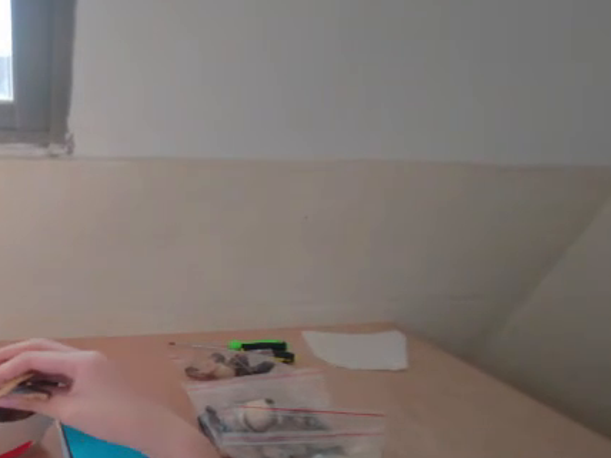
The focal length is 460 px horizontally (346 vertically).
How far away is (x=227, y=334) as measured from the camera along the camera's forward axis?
2.829 feet

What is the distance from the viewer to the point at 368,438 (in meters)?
0.53

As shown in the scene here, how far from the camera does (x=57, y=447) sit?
394 millimetres

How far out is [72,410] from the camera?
22.4cm

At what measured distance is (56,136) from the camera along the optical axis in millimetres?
575
